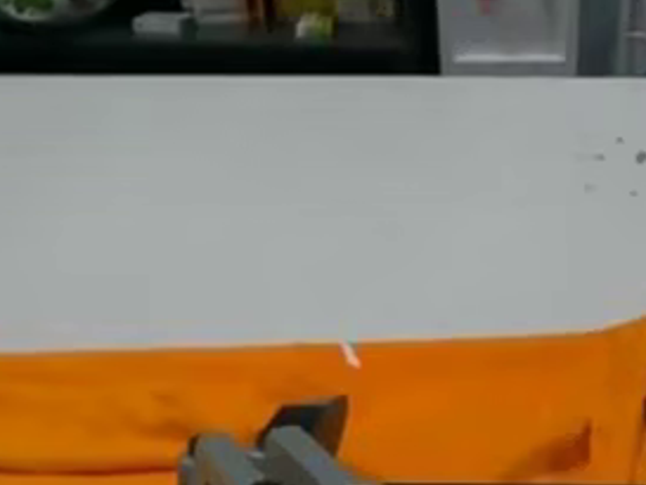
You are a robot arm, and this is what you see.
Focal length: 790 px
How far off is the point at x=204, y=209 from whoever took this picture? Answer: 53.9 cm
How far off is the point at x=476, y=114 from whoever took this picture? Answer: 61.5 cm
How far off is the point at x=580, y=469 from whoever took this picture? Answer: 31.1 cm
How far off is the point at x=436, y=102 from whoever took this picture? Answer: 64.2 cm
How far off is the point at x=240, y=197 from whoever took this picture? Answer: 54.9 cm
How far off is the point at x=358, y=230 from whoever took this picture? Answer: 49.1 cm
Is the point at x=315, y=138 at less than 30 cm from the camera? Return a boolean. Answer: False
